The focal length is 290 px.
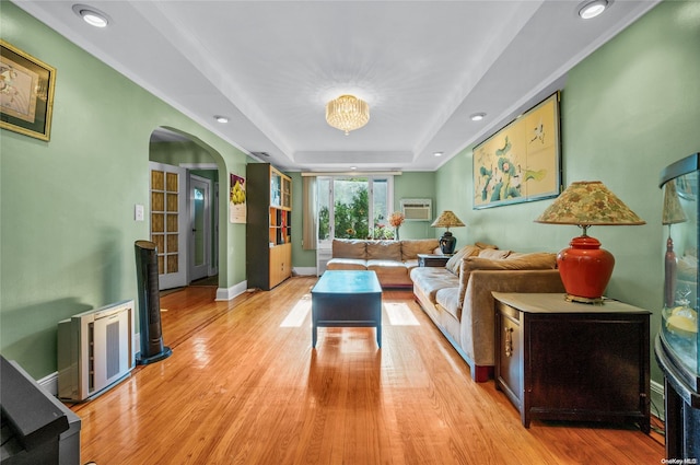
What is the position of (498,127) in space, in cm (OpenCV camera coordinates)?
(184, -130, 365)

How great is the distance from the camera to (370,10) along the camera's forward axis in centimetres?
202

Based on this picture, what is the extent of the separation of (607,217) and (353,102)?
2.49 m

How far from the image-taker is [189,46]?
2297 mm

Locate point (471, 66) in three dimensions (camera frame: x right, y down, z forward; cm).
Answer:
(112, -153, 272)

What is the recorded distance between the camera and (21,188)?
1736 mm

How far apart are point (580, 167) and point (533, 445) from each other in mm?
2000

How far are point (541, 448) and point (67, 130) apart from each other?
3.43 metres

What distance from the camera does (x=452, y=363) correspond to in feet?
7.89

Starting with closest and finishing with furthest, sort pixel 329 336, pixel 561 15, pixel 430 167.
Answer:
pixel 561 15 < pixel 329 336 < pixel 430 167

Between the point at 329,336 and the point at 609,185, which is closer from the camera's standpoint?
the point at 609,185

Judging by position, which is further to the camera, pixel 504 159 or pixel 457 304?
pixel 504 159

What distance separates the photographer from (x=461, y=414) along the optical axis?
5.74 feet

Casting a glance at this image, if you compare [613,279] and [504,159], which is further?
[504,159]

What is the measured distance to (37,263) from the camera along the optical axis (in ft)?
5.99

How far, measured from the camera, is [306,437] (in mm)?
1554

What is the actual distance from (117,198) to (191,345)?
146cm

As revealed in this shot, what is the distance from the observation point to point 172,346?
9.08 feet

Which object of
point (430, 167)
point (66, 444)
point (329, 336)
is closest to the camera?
point (66, 444)

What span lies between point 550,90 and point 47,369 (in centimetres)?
439

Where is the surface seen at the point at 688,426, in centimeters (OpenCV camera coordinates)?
(102, 59, 89)

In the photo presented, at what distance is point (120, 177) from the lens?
2.48m

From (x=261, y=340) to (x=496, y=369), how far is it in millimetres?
2062
